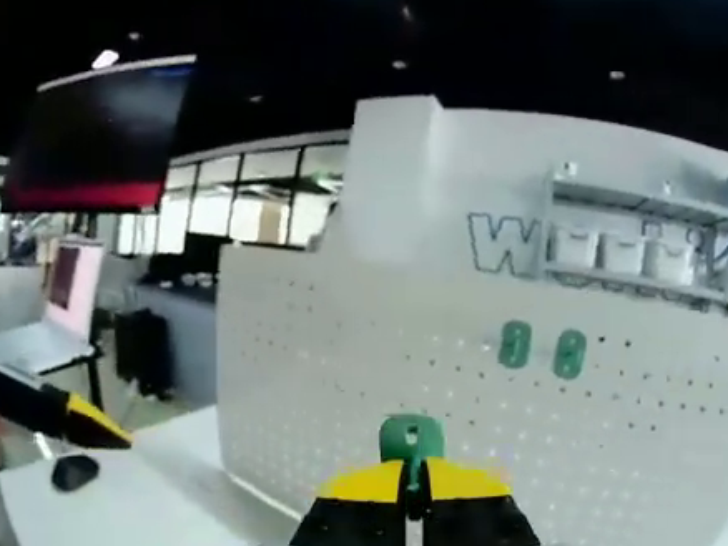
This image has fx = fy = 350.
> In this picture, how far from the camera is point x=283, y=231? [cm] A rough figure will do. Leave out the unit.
414
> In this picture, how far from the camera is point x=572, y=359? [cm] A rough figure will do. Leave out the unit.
26
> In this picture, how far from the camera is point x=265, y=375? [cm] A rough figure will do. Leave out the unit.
43
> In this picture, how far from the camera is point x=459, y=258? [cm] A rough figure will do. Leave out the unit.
278
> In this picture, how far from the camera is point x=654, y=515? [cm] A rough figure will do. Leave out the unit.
20
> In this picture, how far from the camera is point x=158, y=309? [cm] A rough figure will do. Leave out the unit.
239
